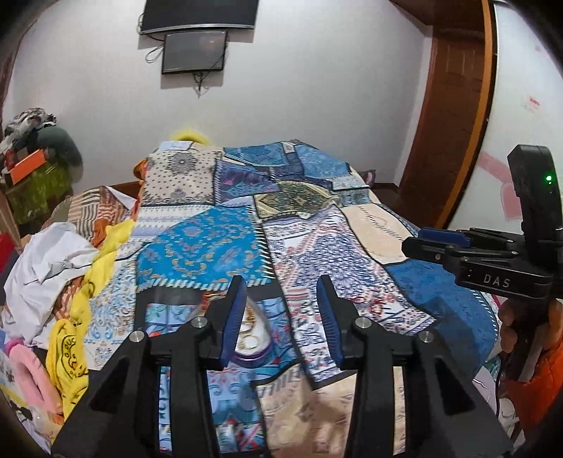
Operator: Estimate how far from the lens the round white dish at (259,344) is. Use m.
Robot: 0.209 m.
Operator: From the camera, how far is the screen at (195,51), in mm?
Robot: 896 mm.
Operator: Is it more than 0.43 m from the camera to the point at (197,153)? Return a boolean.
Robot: True
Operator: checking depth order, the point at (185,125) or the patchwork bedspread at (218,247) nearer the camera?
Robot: The patchwork bedspread at (218,247).
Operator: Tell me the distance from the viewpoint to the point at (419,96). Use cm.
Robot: 158.0 cm.
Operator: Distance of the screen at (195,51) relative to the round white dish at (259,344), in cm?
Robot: 144.8 cm.
